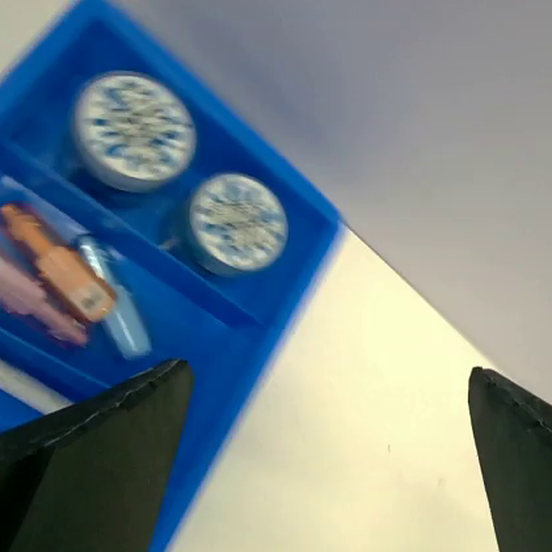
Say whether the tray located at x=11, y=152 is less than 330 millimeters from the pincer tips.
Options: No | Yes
Yes
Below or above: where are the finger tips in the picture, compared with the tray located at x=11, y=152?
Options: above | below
below
